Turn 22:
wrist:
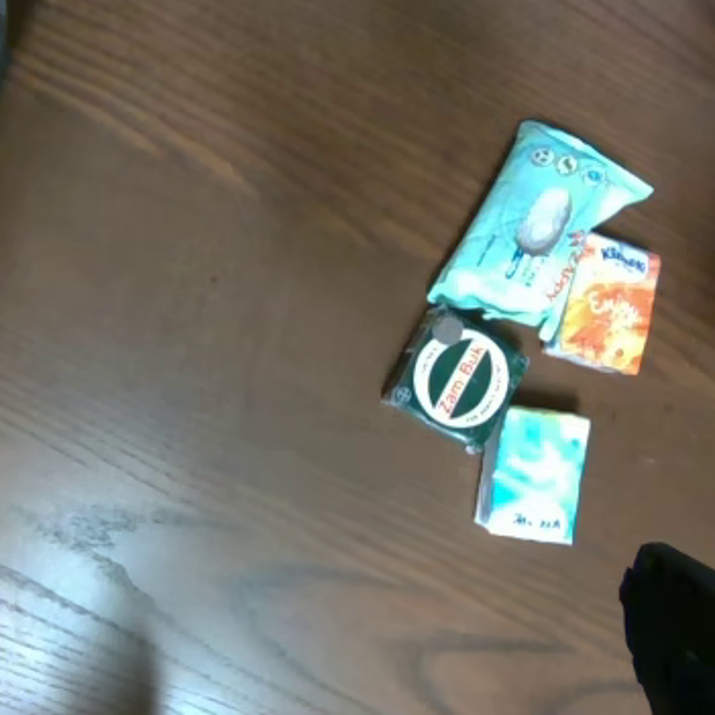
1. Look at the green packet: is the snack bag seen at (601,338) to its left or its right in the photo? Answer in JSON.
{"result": "right"}
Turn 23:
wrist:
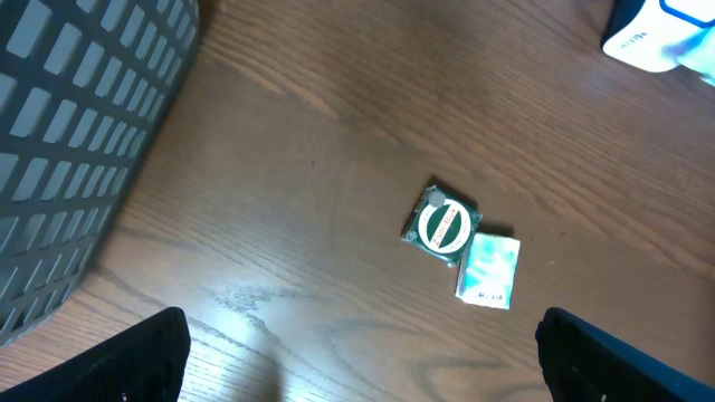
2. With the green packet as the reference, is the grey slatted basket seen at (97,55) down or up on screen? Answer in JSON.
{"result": "up"}
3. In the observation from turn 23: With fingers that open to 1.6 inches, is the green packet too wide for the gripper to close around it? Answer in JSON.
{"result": true}
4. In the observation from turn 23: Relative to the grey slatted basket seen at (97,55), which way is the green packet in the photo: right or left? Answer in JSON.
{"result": "right"}
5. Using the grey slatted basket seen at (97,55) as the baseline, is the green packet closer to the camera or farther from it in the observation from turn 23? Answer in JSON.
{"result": "farther"}
